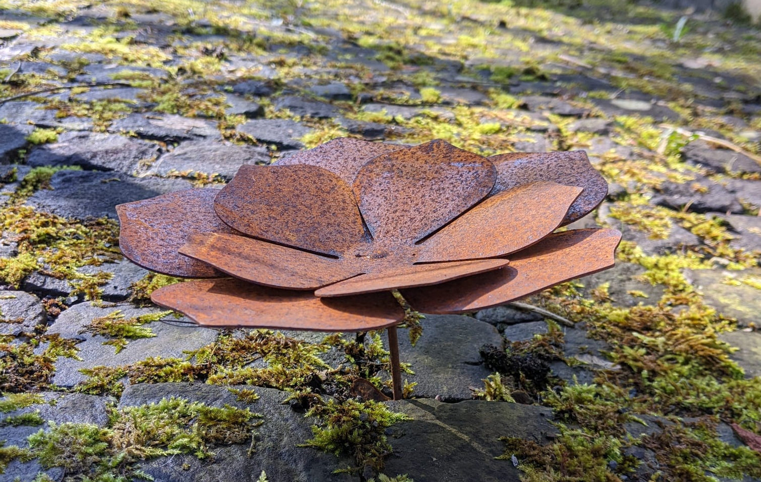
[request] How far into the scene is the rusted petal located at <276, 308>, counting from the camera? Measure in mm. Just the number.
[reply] 312
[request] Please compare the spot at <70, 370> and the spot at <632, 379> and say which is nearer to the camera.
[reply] spot at <70, 370>
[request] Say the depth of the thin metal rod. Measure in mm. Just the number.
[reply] 394
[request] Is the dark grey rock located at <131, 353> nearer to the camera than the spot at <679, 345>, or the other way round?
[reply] dark grey rock located at <131, 353>
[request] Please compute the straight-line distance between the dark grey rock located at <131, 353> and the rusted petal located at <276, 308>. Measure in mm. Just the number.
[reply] 163
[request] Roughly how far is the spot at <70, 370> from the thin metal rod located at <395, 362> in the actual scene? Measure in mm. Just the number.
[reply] 177
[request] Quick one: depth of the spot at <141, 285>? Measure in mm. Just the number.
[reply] 499
